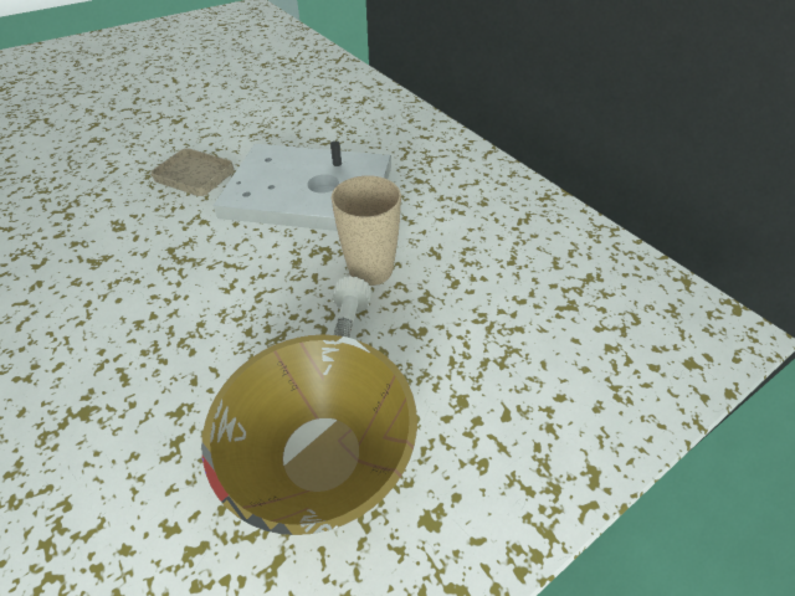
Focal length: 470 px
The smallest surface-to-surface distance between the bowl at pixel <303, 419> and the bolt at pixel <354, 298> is 0.020 metres.
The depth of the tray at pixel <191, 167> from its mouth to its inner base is 0.008 metres.
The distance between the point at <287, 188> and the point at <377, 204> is 0.122 metres.
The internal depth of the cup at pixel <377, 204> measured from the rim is 0.069 metres.
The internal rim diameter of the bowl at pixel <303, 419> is 0.108 metres.
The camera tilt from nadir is 41 degrees.
